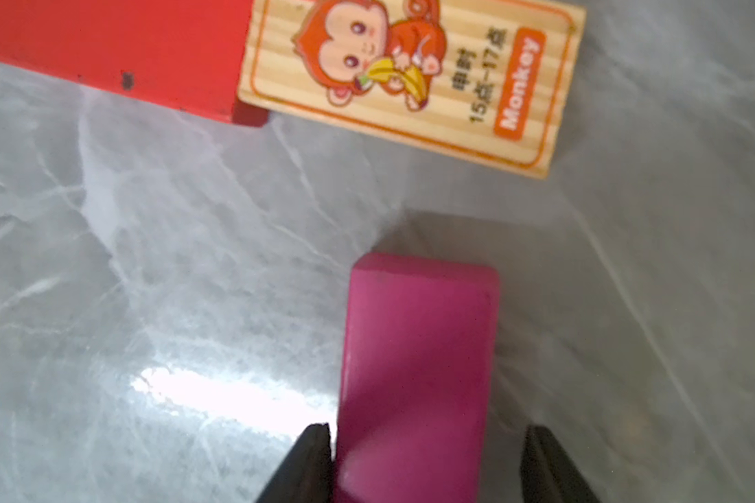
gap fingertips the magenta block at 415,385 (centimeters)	2
